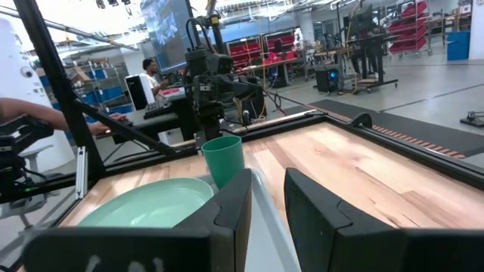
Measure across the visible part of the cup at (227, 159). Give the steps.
Real span: about 7.2 cm
Endpoints: (209, 167), (243, 153)
Apparent span = sqrt((243 - 209)^2 + (167 - 153)^2) = 37 px
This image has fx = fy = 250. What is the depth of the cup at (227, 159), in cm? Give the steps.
Depth = focal length * real span / apparent span = 250 * 7.2 / 37 = 48.6 cm
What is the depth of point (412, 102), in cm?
412.1
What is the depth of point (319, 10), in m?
5.489
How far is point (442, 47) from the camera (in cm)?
540.0
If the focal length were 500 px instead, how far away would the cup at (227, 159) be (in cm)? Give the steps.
Depth = focal length * real span / apparent span = 500 * 7.2 / 37 = 97.3 cm
